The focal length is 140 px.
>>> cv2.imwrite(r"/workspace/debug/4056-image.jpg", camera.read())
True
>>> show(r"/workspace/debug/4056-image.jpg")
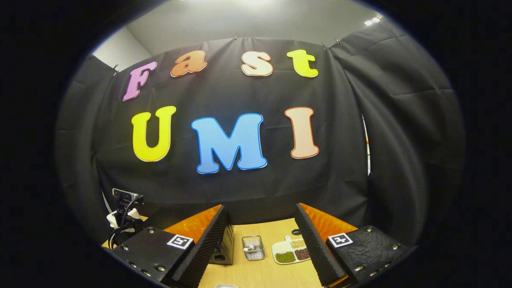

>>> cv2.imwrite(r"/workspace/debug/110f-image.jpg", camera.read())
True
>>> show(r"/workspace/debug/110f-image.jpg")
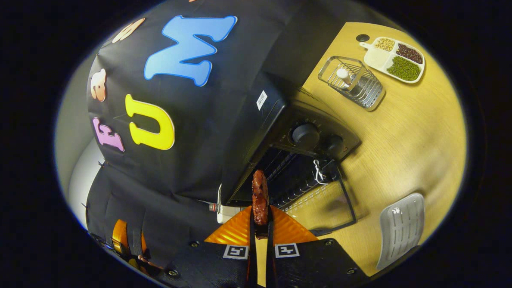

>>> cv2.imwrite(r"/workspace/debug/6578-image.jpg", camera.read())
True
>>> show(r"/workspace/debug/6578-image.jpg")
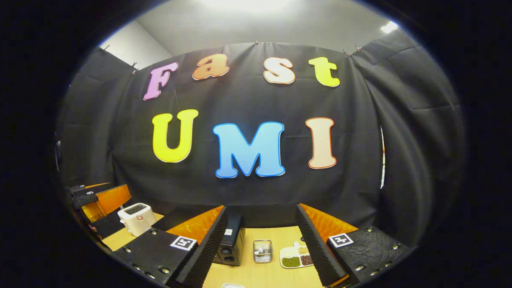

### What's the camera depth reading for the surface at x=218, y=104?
0.643 meters

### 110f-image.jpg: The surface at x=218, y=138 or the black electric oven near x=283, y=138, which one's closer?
the black electric oven near x=283, y=138

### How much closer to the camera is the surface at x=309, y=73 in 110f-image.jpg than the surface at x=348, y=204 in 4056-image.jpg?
0.195 meters

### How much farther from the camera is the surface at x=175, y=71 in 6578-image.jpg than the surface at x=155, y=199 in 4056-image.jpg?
0.130 meters

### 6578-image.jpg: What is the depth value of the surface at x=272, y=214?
0.597 meters

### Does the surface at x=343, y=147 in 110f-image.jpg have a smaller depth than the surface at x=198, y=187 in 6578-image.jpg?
yes

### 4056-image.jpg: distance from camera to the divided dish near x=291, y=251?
0.344 meters

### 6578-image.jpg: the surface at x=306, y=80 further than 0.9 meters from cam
no

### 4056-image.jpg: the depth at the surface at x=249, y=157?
0.605 meters

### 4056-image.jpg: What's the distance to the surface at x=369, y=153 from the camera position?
0.558 meters

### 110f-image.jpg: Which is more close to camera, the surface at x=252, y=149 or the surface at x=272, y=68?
the surface at x=252, y=149

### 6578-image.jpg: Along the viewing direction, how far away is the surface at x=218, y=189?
0.619 meters

